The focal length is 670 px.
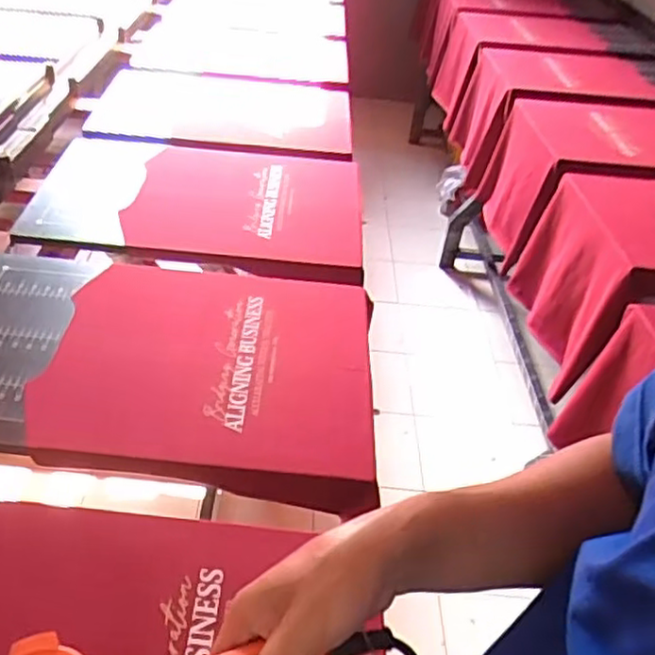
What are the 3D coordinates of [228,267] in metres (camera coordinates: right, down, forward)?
(-0.183, -0.109, 1.232)

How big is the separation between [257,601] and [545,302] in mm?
1412

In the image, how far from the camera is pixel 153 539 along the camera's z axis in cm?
68.0

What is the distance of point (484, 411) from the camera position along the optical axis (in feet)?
7.557

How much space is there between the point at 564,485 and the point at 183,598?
0.375 m

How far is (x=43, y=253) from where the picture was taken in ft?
3.756

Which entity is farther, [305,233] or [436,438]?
[436,438]

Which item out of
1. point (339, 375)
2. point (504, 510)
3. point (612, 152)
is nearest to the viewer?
point (504, 510)

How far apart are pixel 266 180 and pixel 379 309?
4.724 feet

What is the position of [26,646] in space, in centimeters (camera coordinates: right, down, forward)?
(-16.3, 17.3, 33.9)

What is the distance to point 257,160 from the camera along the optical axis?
4.928 ft

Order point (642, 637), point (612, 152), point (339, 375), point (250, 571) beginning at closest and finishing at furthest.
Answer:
point (642, 637) → point (250, 571) → point (339, 375) → point (612, 152)

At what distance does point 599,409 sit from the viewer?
1.214 metres

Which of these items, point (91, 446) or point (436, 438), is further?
point (436, 438)

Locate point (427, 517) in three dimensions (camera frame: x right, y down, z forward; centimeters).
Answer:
(5.8, 11.3, 39.9)

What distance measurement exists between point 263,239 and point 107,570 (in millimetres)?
701

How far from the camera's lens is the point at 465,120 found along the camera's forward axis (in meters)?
2.597

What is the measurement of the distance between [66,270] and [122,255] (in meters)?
0.125

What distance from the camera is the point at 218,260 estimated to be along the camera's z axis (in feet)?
3.956

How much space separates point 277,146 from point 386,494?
3.280 feet

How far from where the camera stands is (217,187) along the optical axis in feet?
4.401

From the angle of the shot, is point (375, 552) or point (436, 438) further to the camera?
point (436, 438)

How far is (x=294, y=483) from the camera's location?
0.788m
